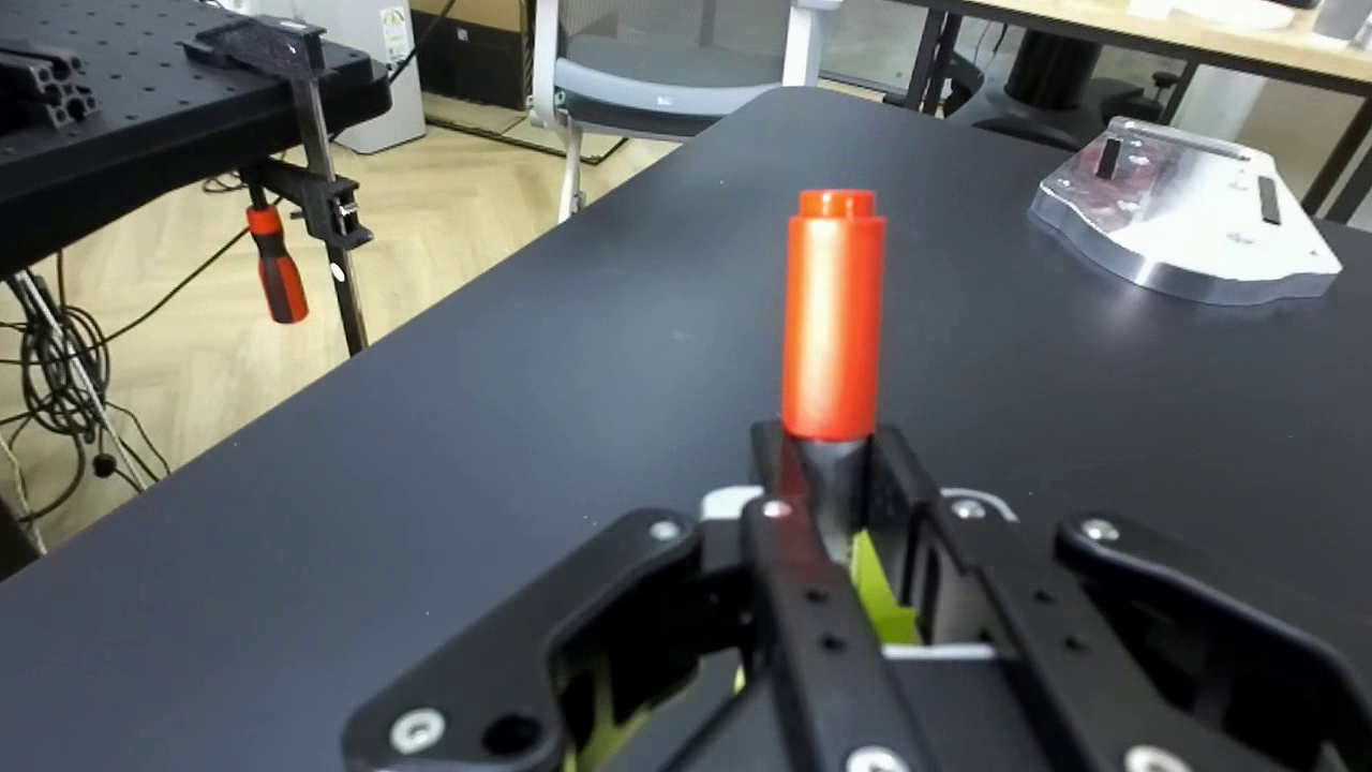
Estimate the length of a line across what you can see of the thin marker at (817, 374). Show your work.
Real span: about 1.9 cm
Endpoints: (782, 373), (877, 377)
Apparent span = sqrt((877 - 782)^2 + (377 - 373)^2) = 95 px
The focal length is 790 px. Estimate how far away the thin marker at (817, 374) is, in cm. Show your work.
Distance = focal length * real span / apparent span = 790 * 1.9 / 95 = 15.8 cm
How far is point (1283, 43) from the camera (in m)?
1.312
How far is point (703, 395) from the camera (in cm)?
36.5
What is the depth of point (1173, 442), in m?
0.372
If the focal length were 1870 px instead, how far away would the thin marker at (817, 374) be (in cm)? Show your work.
Distance = focal length * real span / apparent span = 1870 * 1.9 / 95 = 37.4 cm
